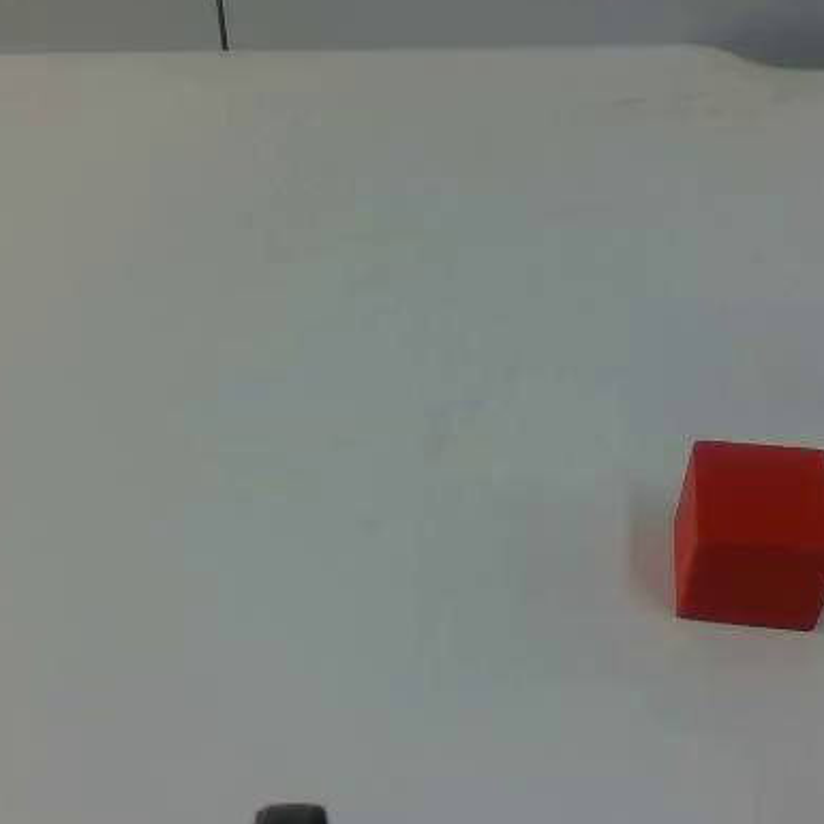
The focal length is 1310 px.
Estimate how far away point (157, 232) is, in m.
0.64
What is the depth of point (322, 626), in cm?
48.3
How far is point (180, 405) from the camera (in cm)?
56.1
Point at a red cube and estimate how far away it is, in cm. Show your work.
Location: (756, 523)
Edge pixels: (752, 623), (765, 446)
Apparent size = sqrt((765 - 752)**2 + (623 - 446)**2) = 177 px
True size ~ 6.4 cm
Distance from the camera = focal length * true size / apparent size = 1310 * 6.4 / 177 = 47.4 cm
